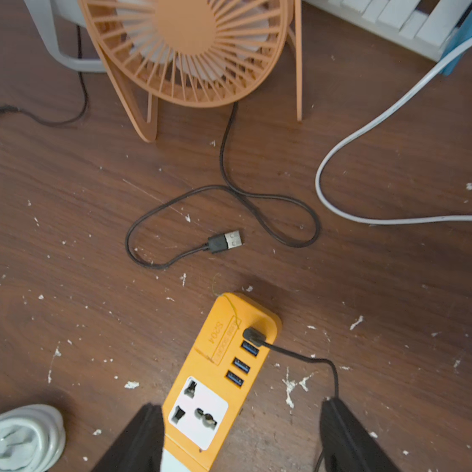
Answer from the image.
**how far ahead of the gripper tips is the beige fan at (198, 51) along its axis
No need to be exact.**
That'd be 17 cm.

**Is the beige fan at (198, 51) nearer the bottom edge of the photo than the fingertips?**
No.

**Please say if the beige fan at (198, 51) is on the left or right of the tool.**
I'm going with left.

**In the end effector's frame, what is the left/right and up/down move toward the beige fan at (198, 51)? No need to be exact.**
Move the gripper 2 cm left and 12 cm up.

